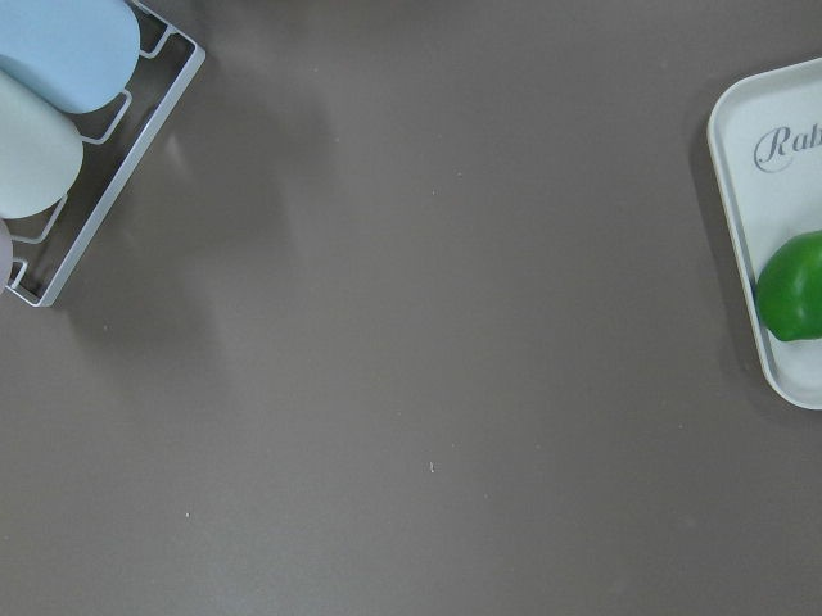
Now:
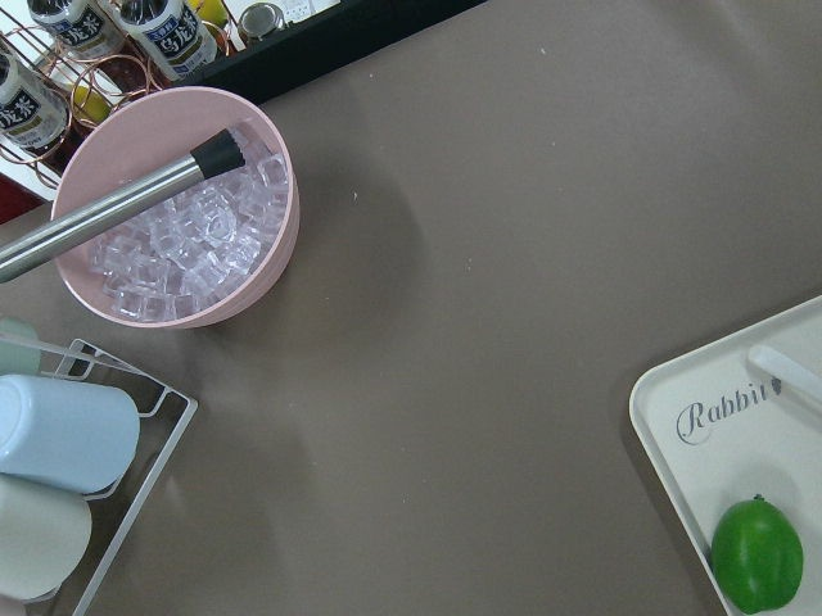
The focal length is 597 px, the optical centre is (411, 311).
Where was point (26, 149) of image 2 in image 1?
out of view
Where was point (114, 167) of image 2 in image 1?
out of view
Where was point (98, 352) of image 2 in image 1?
out of view
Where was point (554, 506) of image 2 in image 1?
[597, 218]
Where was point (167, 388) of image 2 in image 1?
[171, 27]
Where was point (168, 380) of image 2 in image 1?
[174, 20]
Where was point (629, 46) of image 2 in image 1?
out of view
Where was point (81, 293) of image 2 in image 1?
out of view
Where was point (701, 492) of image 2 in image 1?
[762, 223]
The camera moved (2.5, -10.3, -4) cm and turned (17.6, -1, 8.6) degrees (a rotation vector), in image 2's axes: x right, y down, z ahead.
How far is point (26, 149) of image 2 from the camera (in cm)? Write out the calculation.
Match in image 1: out of view, so can't triangulate
Depth ≈ 52.7 cm
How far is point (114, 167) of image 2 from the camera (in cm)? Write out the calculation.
Match in image 1: out of view, so can't triangulate
Depth ≈ 49.6 cm
